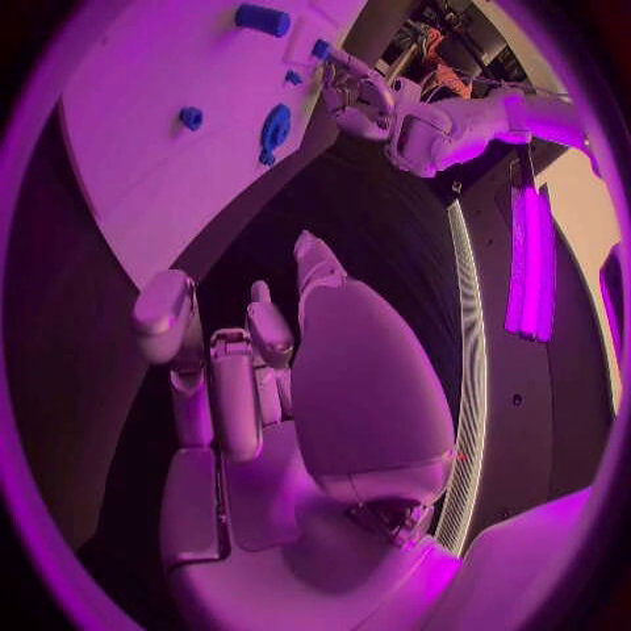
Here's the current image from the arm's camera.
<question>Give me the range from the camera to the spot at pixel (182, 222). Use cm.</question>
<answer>15.5cm.</answer>
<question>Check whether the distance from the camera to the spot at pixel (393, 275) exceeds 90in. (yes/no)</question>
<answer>No.</answer>
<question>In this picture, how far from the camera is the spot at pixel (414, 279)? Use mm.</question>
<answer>1201mm.</answer>
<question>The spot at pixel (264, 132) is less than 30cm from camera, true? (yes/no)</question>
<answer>Yes.</answer>
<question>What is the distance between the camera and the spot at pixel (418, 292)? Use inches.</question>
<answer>46.6in.</answer>
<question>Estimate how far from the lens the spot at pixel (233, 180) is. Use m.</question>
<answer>0.205m.</answer>
